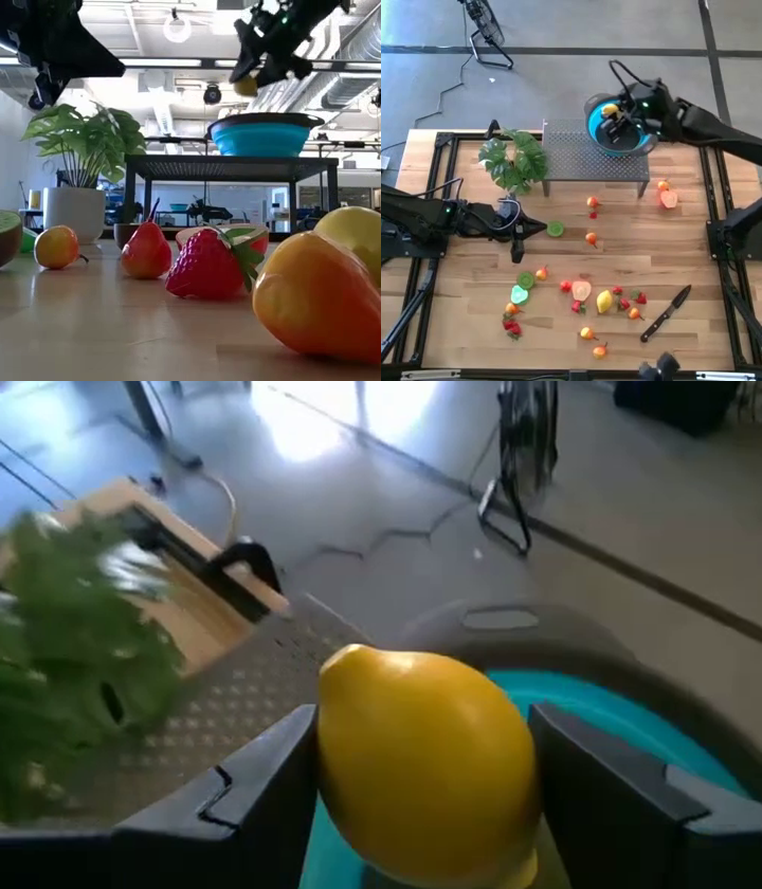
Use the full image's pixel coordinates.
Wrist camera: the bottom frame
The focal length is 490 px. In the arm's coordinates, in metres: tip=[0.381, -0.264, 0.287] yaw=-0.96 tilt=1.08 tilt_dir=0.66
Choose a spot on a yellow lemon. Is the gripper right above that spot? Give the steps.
Yellow lemon: at (419, 766)
Where the gripper would land: (433, 721)
Error right in the picture ≈ -0.003 m
Error up in the picture ≈ -0.020 m
Picture right, in the arm's axes = (cos(yaw), sin(yaw)) = (cos(-0.96), sin(-0.96)) = (0.574, -0.819)
Picture up, in the arm's axes = (-sin(yaw), cos(yaw)) = (0.819, 0.574)
Move = error right × picture right + error up × picture up = -0.003 × (0.574, -0.819) + (-0.020) × (0.819, 0.574) = (-0.018, -0.009) m
Goal = tip + move = (0.381, -0.264) + (-0.018, -0.009) = (0.363, -0.273) m
Distance to move = √((-0.018)² + (-0.009)²) = 0.02012 m
Lined up (within 0.02 m)? 0.02012 ≥ 0.02, so no
